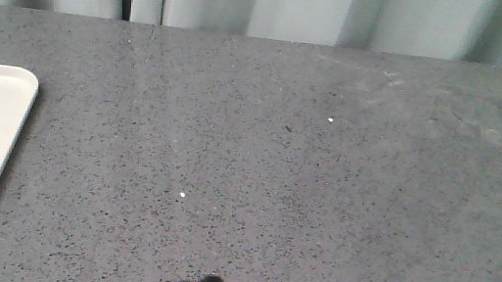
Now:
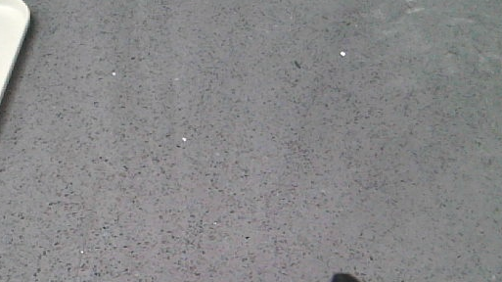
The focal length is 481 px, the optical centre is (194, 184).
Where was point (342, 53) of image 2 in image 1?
[330, 119]
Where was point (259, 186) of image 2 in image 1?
[256, 238]
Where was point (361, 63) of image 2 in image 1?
[348, 128]
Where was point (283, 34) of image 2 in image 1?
[274, 103]
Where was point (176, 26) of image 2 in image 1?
[174, 96]
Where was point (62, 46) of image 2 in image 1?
[67, 112]
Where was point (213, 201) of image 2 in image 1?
[211, 252]
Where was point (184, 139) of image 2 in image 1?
[182, 194]
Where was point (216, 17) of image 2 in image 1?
[211, 88]
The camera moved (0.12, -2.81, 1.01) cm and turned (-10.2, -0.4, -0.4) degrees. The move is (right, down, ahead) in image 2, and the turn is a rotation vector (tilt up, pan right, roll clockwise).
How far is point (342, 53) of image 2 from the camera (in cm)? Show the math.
Same point in image 1: (330, 119)
Lens distortion: small
Without the rotation = (330, 119) rotated by (10.2, 0.4, 0.4) degrees = (340, 29)
Disparity in y = 29 - 53 = -24 px
Pixels from centre = 29 - 184 = -155 px
Depth = (focal length * move down - pixels from centre * move ahead) / disparity = (481 * (-2.81) - (-155) * 1.01) / (-24) = (-1351.61 - (-156.55)) / (-24) = -1195.06 / (-24) = 49.8 cm
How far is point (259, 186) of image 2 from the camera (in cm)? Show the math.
Same point in image 1: (256, 238)
Lens distortion: small
Without the rotation = (256, 238) rotated by (10.2, 0.4, 0.4) degrees = (259, 153)
Disparity in y = 153 - 186 = -33 px
Pixels from centre = 153 - 184 = -31 px
Depth = (focal length * move down - pixels from centre * move ahead) / disparity = (481 * (-2.81) - (-31) * 1.01) / (-33) = (-1351.61 - (-31.31)) / (-33) = -1320.3 / (-33) = 40.0 cm
